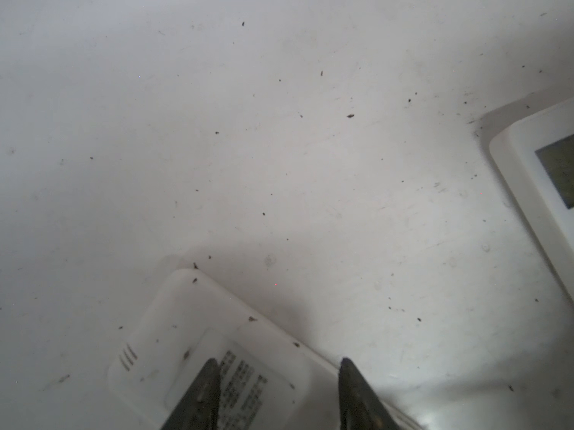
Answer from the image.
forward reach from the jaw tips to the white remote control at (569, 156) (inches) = 2.0
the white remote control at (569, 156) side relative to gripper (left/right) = right
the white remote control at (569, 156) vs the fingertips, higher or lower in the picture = higher
